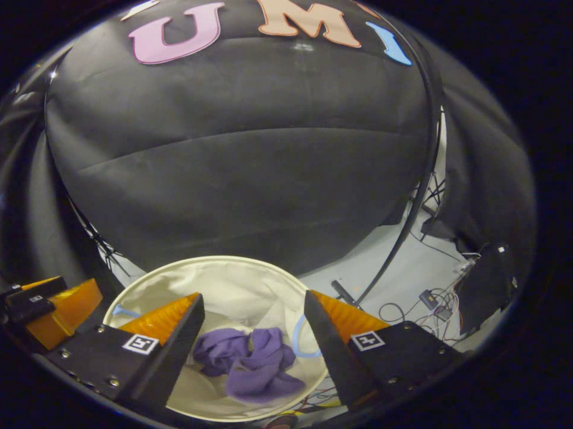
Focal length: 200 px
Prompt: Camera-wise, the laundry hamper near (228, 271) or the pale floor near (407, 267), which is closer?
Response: the laundry hamper

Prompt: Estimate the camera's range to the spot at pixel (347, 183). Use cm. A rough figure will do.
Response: roughly 59 centimetres

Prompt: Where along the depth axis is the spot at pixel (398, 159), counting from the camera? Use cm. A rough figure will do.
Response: roughly 58 centimetres

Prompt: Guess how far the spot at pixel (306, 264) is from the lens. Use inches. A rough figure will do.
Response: roughly 31 inches

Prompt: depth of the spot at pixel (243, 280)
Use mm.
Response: roughly 363 millimetres

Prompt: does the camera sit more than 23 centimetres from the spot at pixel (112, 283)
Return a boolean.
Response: true

